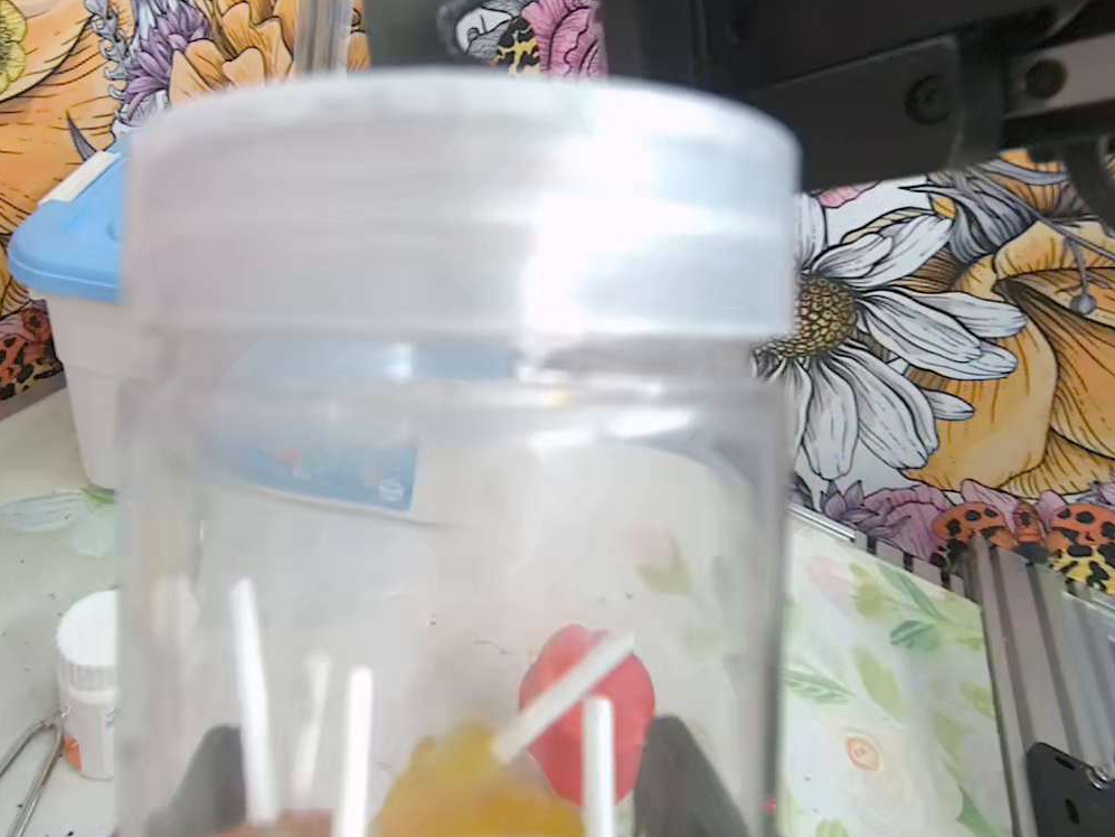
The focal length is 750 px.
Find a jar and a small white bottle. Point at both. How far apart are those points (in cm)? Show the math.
Jar: at (498, 500), depth ~ 5.7 cm
Small white bottle: at (87, 692), depth ~ 35.1 cm
Difference in the image plane ~ 22.1 cm
Depth difference = 35.1 - 5.7 = 29.4 cm
Straight-line distance = sqrt(difference in the image plane**2 + depth difference**2) = sqrt(22.1**2 + 29.4**2) = 36.8 cm
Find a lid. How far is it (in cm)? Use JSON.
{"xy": [65, 244], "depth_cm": 43.9}
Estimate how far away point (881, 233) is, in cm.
62.9
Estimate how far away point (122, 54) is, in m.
0.61
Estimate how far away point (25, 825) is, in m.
0.36
